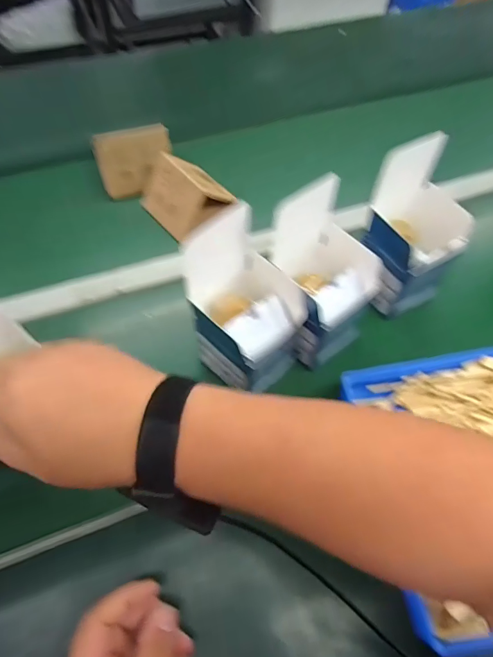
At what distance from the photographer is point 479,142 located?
3.548 ft

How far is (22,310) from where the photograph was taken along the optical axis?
0.448m

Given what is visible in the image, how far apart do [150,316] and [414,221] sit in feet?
1.179

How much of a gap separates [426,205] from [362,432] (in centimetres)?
34.0

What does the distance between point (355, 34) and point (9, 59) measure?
1.831 m

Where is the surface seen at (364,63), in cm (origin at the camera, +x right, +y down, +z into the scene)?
(28.0, -62.5, 95.8)

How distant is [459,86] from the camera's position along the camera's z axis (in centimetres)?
99.2

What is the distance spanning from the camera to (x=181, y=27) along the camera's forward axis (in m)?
2.031

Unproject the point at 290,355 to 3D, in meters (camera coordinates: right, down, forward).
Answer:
(0.049, 0.030, 0.452)

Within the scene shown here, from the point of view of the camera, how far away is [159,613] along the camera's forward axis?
0.974 ft

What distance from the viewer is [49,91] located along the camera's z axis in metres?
1.083

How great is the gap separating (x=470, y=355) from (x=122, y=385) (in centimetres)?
37.6

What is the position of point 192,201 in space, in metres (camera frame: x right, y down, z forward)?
(-0.071, -0.168, 0.536)

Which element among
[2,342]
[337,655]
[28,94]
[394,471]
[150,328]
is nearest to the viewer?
[394,471]

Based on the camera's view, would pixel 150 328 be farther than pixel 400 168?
Yes

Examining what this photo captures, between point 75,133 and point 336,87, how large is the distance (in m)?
0.721

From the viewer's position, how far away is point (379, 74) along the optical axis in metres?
0.978

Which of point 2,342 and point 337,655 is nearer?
point 337,655

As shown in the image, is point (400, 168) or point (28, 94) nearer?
point (400, 168)

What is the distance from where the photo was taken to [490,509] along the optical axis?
19.7 centimetres

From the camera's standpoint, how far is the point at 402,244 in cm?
42.0

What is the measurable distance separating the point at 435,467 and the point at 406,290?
29.5cm

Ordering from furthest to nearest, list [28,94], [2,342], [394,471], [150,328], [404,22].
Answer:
[28,94] → [404,22] → [150,328] → [2,342] → [394,471]
